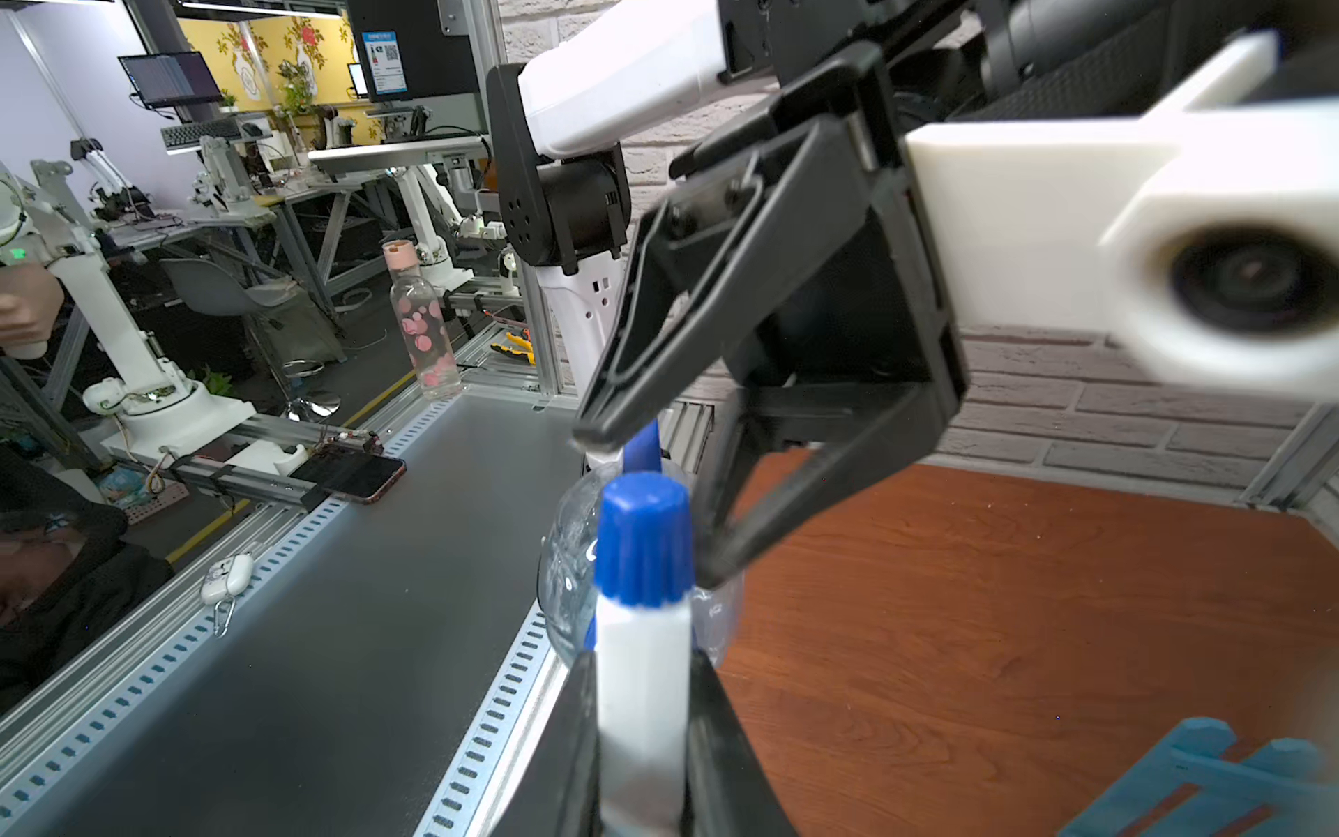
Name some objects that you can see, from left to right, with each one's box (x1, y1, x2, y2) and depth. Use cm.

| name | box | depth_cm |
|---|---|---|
| black smartphone | [291, 444, 406, 504] | 71.2 |
| clear plastic bottle | [383, 240, 463, 401] | 78.8 |

